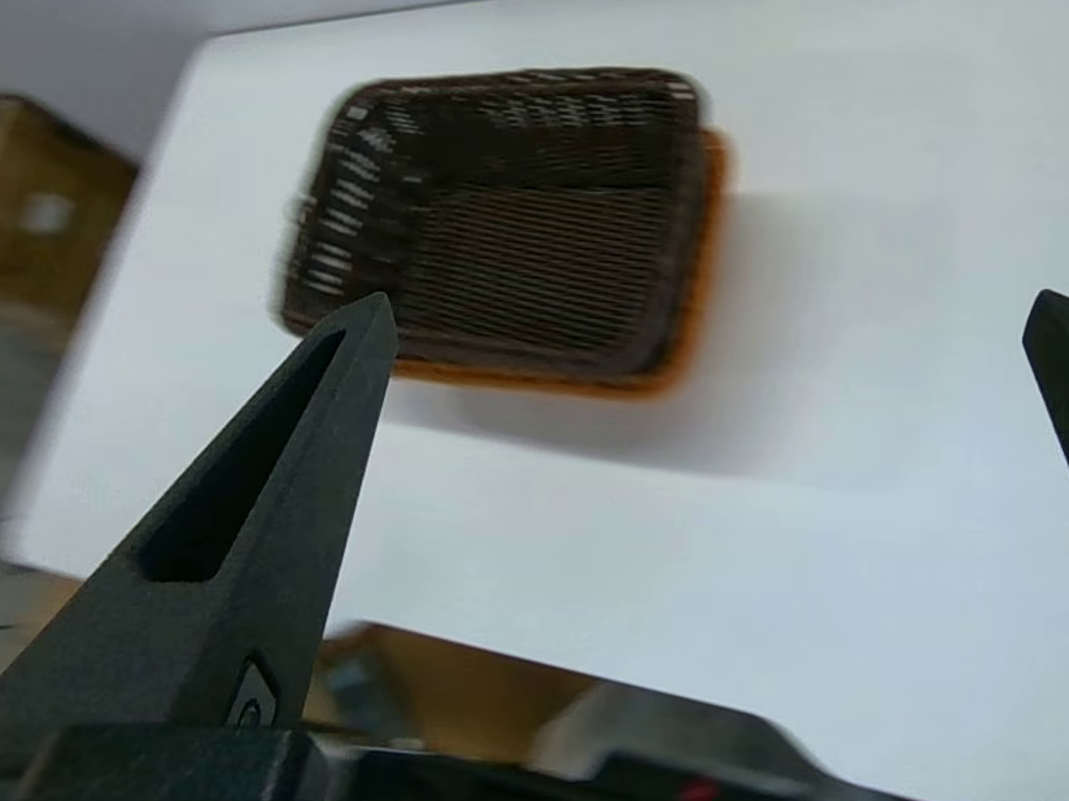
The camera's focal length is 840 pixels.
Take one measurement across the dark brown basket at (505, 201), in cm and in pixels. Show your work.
Real size ≈ 21.7 cm
Opposite edges: (491, 370), (499, 74)
Size in pixels = √((499 − 491)² + (370 − 74)²) = 296 px
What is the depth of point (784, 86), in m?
0.697
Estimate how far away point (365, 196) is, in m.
0.685
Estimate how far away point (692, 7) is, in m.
0.768
